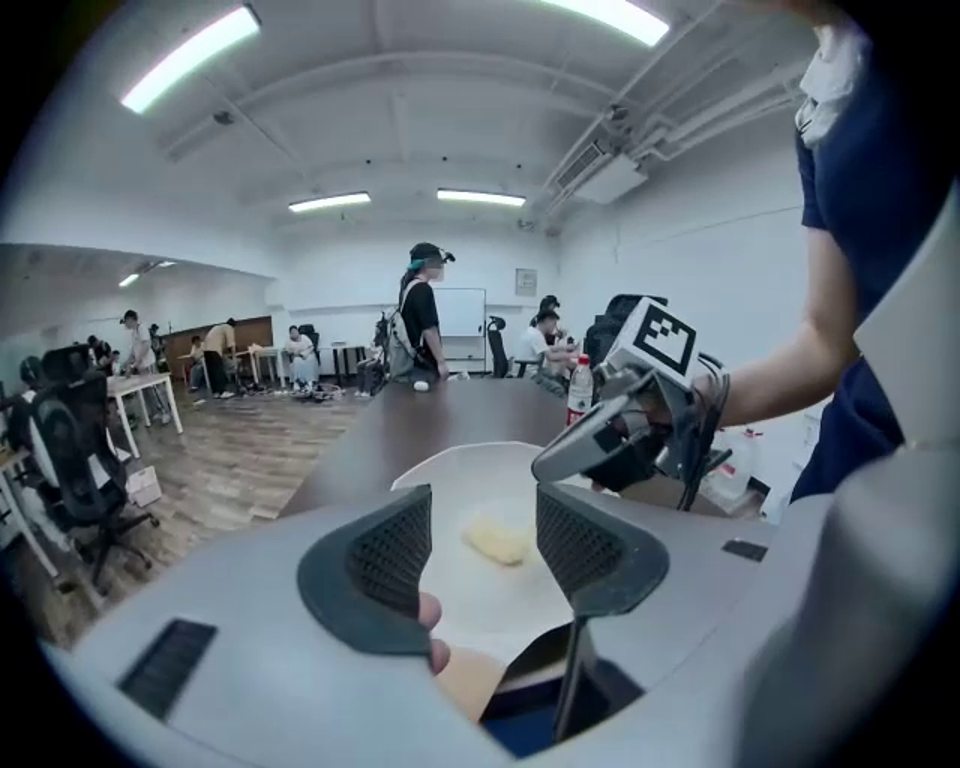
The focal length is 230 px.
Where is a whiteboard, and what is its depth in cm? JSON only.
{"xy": [461, 308], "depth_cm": 466.1}
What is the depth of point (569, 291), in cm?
454.2
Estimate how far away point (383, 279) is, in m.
4.295
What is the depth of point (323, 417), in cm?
270.4
